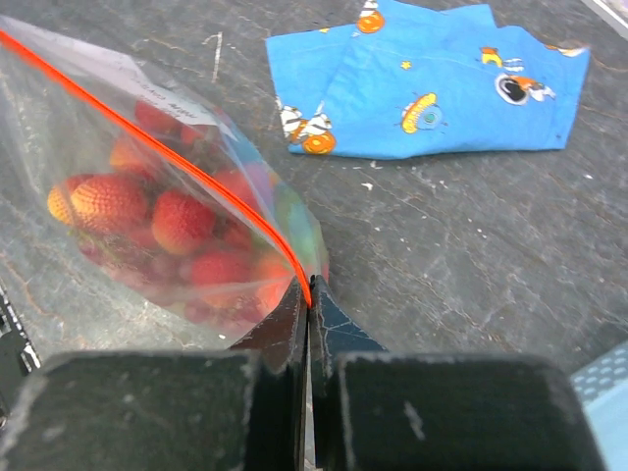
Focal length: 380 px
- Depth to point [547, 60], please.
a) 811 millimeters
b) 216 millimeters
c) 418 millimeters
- c)
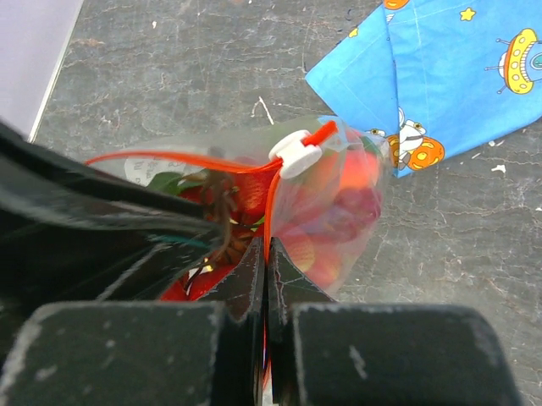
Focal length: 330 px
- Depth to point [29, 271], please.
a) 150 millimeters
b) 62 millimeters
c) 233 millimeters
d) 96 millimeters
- d)
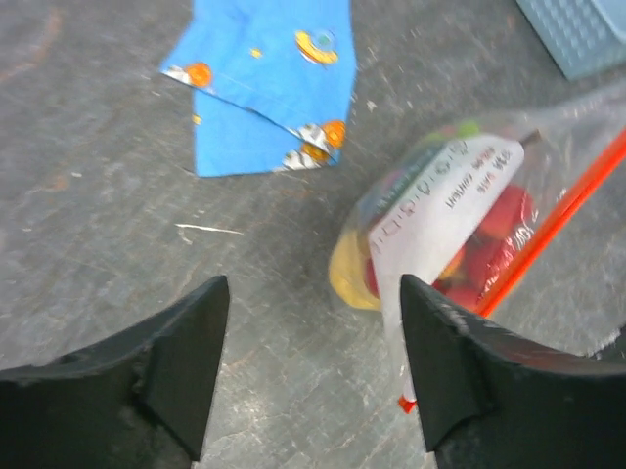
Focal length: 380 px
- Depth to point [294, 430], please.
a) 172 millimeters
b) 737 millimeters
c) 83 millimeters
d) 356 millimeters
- d)
